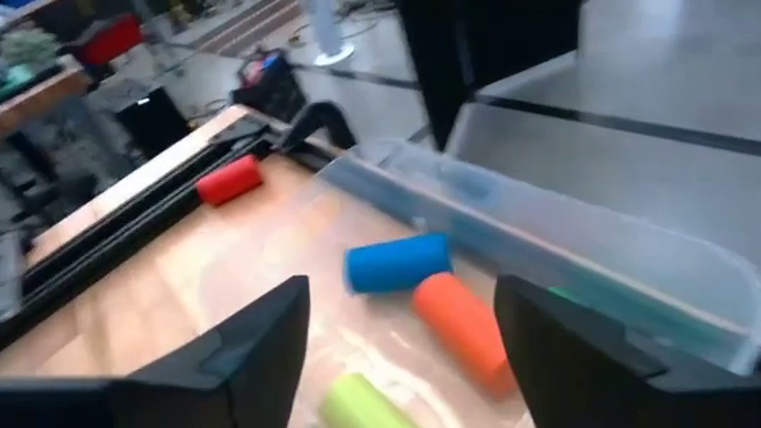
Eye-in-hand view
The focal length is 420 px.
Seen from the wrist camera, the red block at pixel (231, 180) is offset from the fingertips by fourteen centimetres to the left.
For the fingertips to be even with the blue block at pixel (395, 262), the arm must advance thirteen centimetres.
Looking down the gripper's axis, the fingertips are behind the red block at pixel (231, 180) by thirty centimetres.
